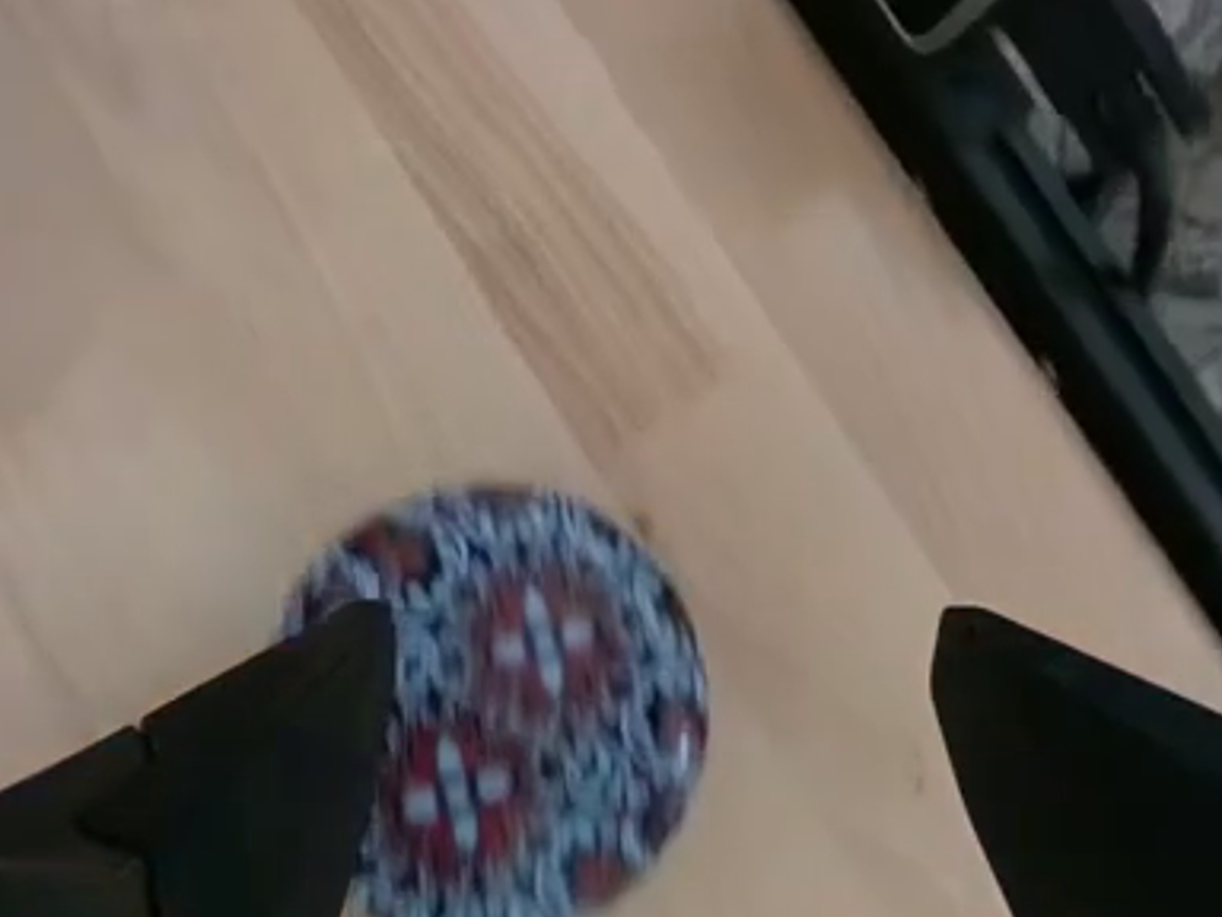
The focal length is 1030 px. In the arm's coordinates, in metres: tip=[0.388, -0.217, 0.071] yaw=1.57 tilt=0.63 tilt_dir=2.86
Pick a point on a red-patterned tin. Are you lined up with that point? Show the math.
Red-patterned tin: pixel (507, 705)
Going straight down, the gripper lands at: (597, 668)
Error right in the picture: about -0.012 m
Error up in the picture: about -0.005 m
Picture right, in the arm's axes = (cos(yaw), sin(yaw)) = (cos(1.57), sin(1.57)) = (0.001, 1.000)
Picture up, in the arm's axes = (-sin(yaw), cos(yaw)) = (-1.000, 0.001)
Move = error right * picture right + error up * picture up = -0.012 * (0.001, 1.000) + (-0.005) * (-1.000, 0.001) = (0.005, -0.012) m
Goal = tip + move = (0.388, -0.217) + (0.005, -0.012) = (0.393, -0.229) m
Distance to move = sqrt(0.005^2 + (-0.012)^2) = 0.013 m
Lined up (within 0.02 m)? 0.013 < 0.02, so yes
